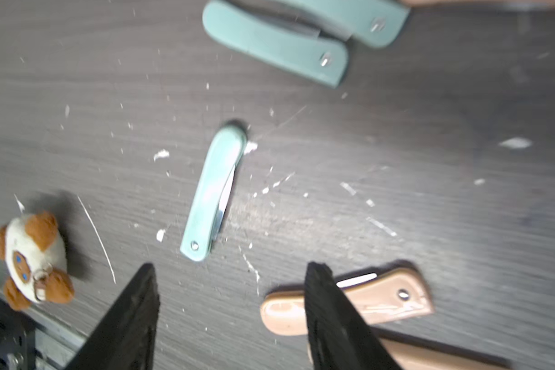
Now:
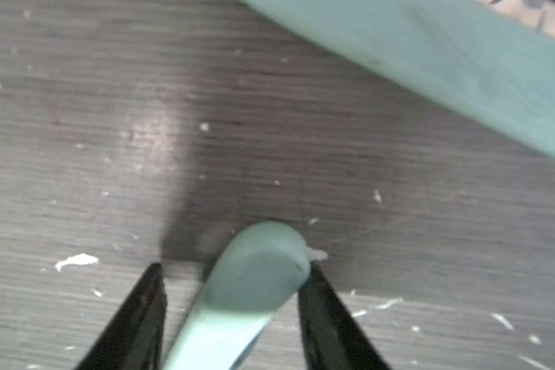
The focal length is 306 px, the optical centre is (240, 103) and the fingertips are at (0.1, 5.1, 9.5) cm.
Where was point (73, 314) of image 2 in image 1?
[156, 187]
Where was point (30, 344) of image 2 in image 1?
[136, 209]
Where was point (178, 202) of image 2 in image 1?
[199, 121]
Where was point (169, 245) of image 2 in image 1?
[195, 142]
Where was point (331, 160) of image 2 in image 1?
[252, 97]
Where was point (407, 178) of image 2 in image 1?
[281, 102]
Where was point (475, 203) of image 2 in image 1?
[311, 113]
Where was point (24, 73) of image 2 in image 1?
[155, 72]
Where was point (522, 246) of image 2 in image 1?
[339, 136]
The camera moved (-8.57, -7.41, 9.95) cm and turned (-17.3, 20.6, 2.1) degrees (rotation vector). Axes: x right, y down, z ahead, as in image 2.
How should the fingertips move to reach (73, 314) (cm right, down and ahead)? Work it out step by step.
In image 1: (156, 187)
Lens distortion: small
Without the rotation = (156, 187) rotated by (17.3, -20.6, -2.1) degrees = (27, 104)
Shift in y = 104 − 314 = -210 px
Pixels from centre = 104 − 103 = 1 px
Depth = (focal length × move down − pixels from centre × move ahead) ÷ shift = (306 × (-7.41) − 1 × 9.95) ÷ (-210) = (-2267.46 − 9.95) ÷ (-210) = -2277.41 ÷ (-210) = 10.8 cm
Right of the camera ≈ -5.9 cm
Down from the camera ≈ 6.9 cm
Offset = (right, down, depth) − fingertips = (-5.9, 6.9, 10.8) − (0.1, 5.1, 9.5) = (-6.0, 1.8, 1.3) cm
Between the fingers? no
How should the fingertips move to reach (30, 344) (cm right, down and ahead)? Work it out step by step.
In image 1: (136, 209)
Lens distortion: small
Without the rotation = (136, 209) rotated by (17.3, -20.6, -2.1) degrees = (5, 130)
Shift in y = 130 − 344 = -214 px
Pixels from centre = 130 − 103 = 27 px
Depth = (focal length × move down − pixels from centre × move ahead) ÷ shift = (306 × (-7.41) − 27 × 9.95) ÷ (-214) = (-2267.46 − 268.65) ÷ (-214) = -2536.11 ÷ (-214) = 11.9 cm
Right of the camera ≈ -8.2 cm
Down from the camera ≈ 8.8 cm
Offset = (right, down, depth) − fingertips = (-8.2, 8.8, 11.9) − (0.1, 5.1, 9.5) = (-8.3, 3.7, 2.4) cm
Between the fingers? no
